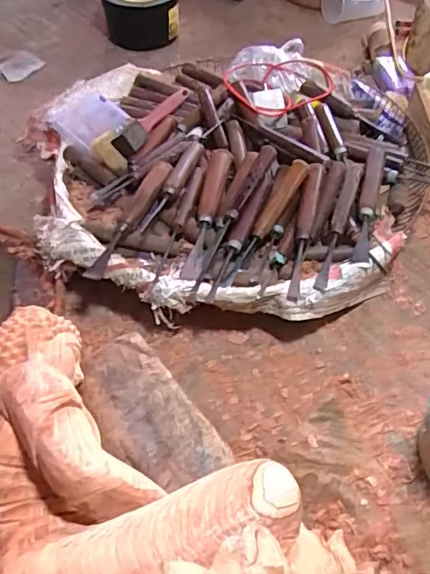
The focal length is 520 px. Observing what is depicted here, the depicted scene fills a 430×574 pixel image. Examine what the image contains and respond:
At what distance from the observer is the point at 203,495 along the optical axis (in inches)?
11.02

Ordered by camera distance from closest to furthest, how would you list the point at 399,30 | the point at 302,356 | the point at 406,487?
the point at 406,487 < the point at 302,356 < the point at 399,30

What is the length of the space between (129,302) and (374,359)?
0.282m

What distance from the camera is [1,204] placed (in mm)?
727

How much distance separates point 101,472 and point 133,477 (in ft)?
0.080

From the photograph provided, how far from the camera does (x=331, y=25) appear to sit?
99.1 cm

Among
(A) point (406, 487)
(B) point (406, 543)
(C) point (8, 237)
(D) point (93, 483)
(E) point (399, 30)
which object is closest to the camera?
(D) point (93, 483)

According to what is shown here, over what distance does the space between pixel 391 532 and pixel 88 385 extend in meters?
0.262

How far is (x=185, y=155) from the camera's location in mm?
649

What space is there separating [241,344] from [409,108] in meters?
0.463

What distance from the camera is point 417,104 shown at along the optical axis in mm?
727

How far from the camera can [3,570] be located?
0.919ft

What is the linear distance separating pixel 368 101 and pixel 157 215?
0.386m

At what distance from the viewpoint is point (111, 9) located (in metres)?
0.952

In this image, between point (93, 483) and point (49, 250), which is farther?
point (49, 250)

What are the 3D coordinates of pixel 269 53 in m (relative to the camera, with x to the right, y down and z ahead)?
(0.086, -0.372, 0.780)

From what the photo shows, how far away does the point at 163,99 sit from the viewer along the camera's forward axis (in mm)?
731

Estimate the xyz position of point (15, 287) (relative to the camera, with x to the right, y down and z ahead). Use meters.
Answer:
(-0.236, -0.002, 0.634)

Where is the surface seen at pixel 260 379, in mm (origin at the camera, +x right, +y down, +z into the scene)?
(48, 92, 542)

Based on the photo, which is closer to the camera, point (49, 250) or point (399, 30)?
point (49, 250)

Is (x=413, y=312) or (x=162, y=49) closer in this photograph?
(x=413, y=312)

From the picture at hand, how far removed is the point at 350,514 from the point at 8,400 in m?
0.274

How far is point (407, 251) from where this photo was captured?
0.628 metres
